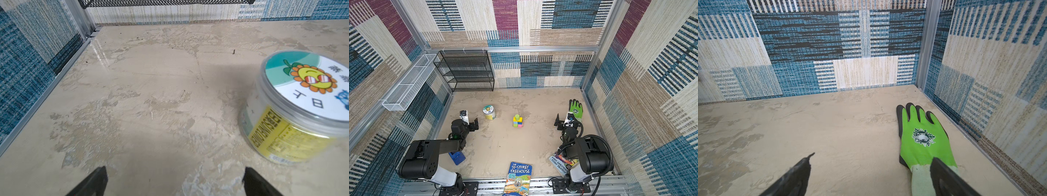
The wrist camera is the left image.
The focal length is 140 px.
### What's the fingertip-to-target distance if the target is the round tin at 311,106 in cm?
10.7 cm.

